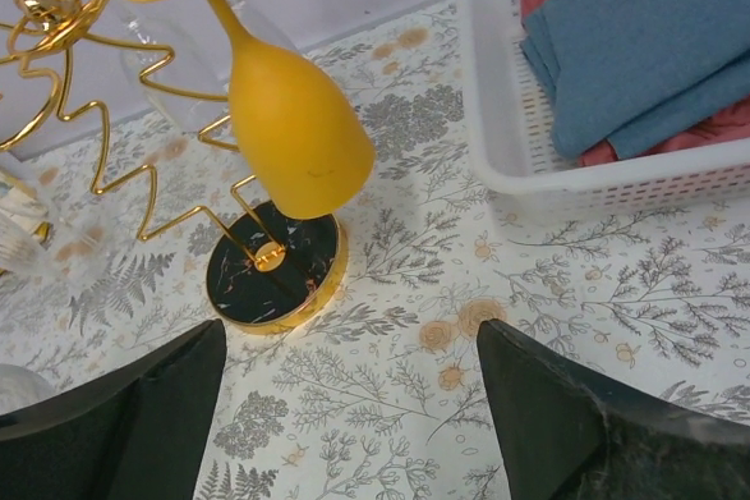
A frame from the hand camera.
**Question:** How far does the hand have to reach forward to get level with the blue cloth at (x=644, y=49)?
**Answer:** 287 mm forward.

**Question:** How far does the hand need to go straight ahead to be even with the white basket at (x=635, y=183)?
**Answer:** Around 165 mm to go.

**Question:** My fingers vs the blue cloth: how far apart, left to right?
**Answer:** Maybe 220 mm right.

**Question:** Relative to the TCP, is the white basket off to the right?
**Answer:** yep

